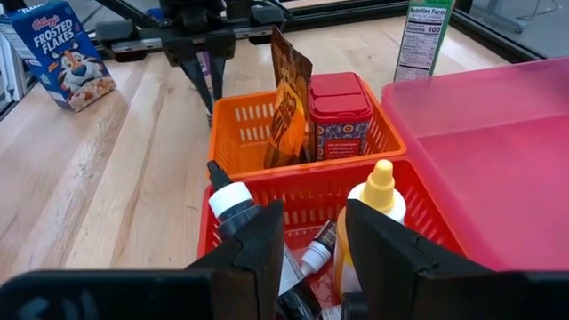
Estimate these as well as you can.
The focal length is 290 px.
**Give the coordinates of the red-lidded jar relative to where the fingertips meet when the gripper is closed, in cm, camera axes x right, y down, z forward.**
(3.0, -5.9, 10.5)

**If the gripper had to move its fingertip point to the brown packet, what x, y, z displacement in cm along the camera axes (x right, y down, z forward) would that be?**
(-1.0, -2.7, 13.2)

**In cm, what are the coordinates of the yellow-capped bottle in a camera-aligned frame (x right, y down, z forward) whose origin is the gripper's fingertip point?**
(2.7, -0.6, 1.2)

